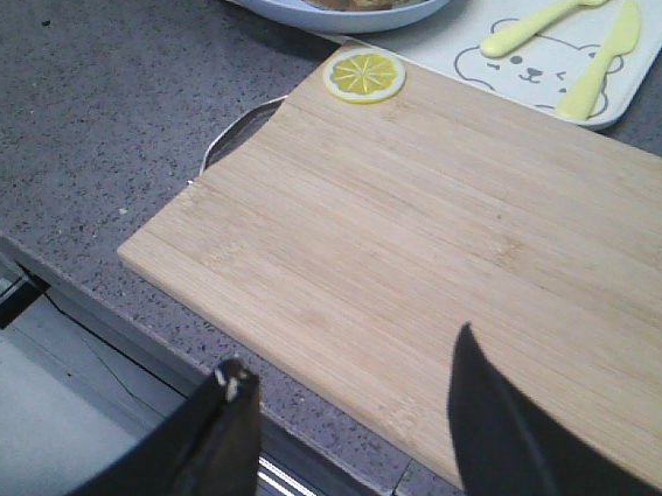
Judging from the image, how far is point 304,146 from point 495,309, in inches? Answer in JSON.

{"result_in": 6.4}

distance from camera to point 29,395, in inches? Answer in JSON.

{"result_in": 46.7}

Roughly how far is point 308,403 from point 11,434 in the actual scene, in inches? Answer in JSON.

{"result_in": 42.9}

Now determine: point 495,309 or point 304,146, which is farther from the camera? Answer in JSON.

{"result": "point 304,146"}

Quick one: how much further out is point 11,434 than point 308,403, in inches? Answer in JSON.

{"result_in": 33.6}

From this vantage point, how far off is point 473,64, in inches? Answer in JSON.

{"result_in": 17.2}

